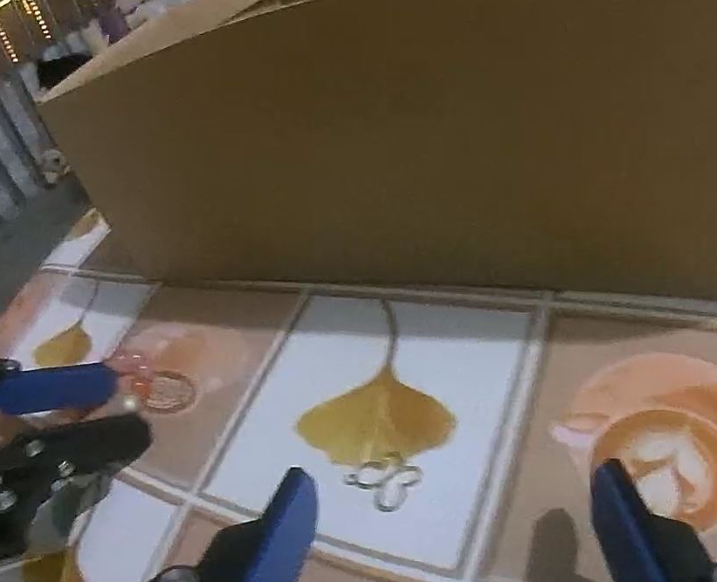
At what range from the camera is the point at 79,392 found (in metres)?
0.206

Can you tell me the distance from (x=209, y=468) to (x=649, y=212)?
16.4cm

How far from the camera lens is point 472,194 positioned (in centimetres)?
16.0

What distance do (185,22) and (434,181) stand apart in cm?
21.8

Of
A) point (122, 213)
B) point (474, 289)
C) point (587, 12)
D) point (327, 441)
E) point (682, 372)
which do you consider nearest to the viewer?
point (587, 12)

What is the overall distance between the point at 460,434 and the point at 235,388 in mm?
90

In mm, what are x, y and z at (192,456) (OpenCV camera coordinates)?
(-61, 57, 180)

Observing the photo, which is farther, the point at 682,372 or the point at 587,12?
the point at 682,372

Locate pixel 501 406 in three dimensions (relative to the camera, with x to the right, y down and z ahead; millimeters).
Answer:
(42, 34, 154)

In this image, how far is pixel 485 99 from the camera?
13.3 cm

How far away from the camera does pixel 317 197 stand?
7.27 inches

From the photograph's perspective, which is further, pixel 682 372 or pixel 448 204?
pixel 448 204

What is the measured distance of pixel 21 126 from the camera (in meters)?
2.103

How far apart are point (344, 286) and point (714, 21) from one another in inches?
6.40

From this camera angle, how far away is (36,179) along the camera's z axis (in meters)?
2.221

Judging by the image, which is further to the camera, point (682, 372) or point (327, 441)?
point (327, 441)

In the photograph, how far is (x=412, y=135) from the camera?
0.151 meters

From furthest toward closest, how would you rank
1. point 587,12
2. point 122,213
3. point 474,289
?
point 122,213 → point 474,289 → point 587,12

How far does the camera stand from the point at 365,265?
205 mm

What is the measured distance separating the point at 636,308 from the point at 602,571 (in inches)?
3.52

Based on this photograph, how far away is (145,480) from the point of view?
0.180 metres

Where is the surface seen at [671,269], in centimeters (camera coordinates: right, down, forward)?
(9.8, -0.9, 15.0)

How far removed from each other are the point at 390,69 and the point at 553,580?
13.9 centimetres
